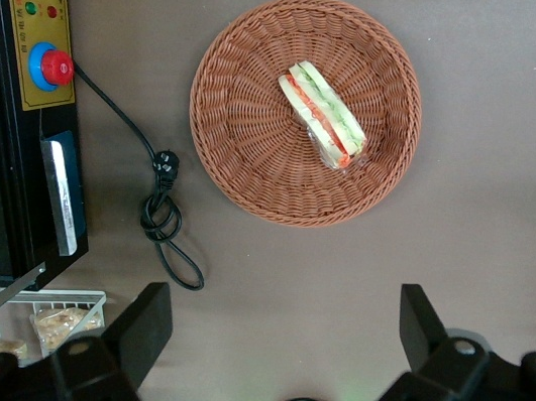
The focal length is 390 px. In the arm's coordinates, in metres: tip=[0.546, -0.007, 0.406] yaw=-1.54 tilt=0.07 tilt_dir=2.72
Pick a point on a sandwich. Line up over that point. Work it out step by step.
Sandwich: at (331, 124)
Where the gripper would land: (314, 144)
Offset right in the picture ~ 0.021 m
Offset up in the picture ~ 0.031 m
Picture right, in the arm's axes = (cos(yaw), sin(yaw)) = (cos(-1.54), sin(-1.54)) = (0.031, -1.000)
Picture up, in the arm's axes = (-sin(yaw), cos(yaw)) = (1.000, 0.031)
Move = offset right * picture right + offset up * picture up = 0.021 * (0.031, -1.000) + 0.031 * (1.000, 0.031) = (0.032, -0.020) m
Target = tip + move = (0.546, -0.007) + (0.032, -0.020) = (0.578, -0.027) m
Distance to move = sqrt(0.032**2 + (-0.020)**2) = 0.038 m
Already lined up (within 0.02 m)? 0.038 >= 0.02, so no
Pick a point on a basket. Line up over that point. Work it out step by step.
Basket: at (257, 153)
Where the gripper would land: (314, 144)
Offset right in the picture ~ -0.082 m
Offset up in the picture ~ -0.021 m
Picture right, in the arm's axes = (cos(yaw), sin(yaw)) = (cos(-1.54), sin(-1.54)) = (0.031, -1.000)
Picture up, in the arm's axes = (-sin(yaw), cos(yaw)) = (1.000, 0.031)
Move = offset right * picture right + offset up * picture up = -0.082 * (0.031, -1.000) + (-0.021) * (1.000, 0.031) = (-0.024, 0.081) m
Target = tip + move = (0.546, -0.007) + (-0.024, 0.081) = (0.522, 0.074) m
Distance to move = sqrt((-0.024)**2 + 0.081**2) = 0.084 m
Already lined up (within 0.02 m)? 0.084 >= 0.02, so no
